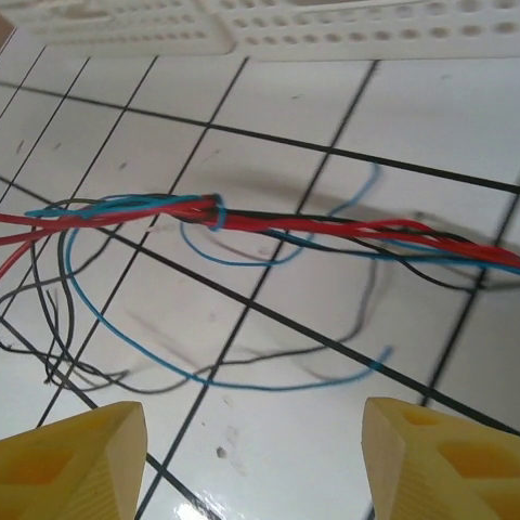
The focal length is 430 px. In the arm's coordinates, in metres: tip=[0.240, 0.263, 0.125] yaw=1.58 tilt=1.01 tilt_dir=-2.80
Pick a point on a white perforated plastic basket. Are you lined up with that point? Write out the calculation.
White perforated plastic basket: pixel (274, 29)
Spot straight below the gripper: (375, 447)
Offset right in the picture: about -0.016 m
Offset up in the picture: about 0.232 m
Picture right, in the arm's axes = (cos(yaw), sin(yaw)) = (cos(1.58), sin(1.58)) = (-0.009, 1.000)
Picture up, in the arm's axes = (-sin(yaw), cos(yaw)) = (-1.000, -0.009)
Move = offset right * picture right + offset up * picture up = -0.016 * (-0.009, 1.000) + 0.232 * (-1.000, -0.009) = (-0.232, -0.018) m
Goal = tip + move = (0.240, 0.263) + (-0.232, -0.018) = (0.008, 0.245) m
Length of the move = sqrt((-0.232)^2 + (-0.018)^2) = 0.233 m
Lined up (within 0.02 m)? 0.233 >= 0.02, so no
